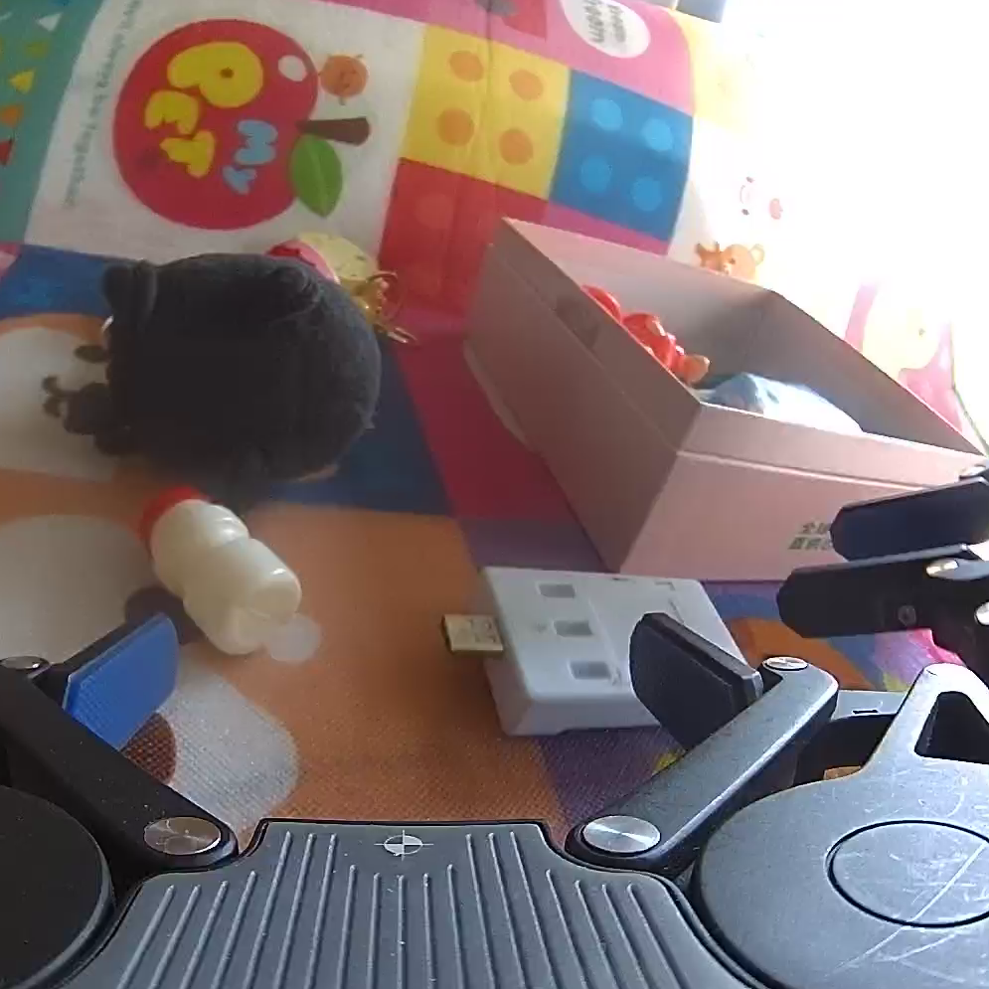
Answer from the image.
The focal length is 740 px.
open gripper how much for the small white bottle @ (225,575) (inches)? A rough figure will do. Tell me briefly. Something like 1 inch.
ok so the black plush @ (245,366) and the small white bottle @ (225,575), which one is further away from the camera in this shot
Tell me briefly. The black plush, by depth.
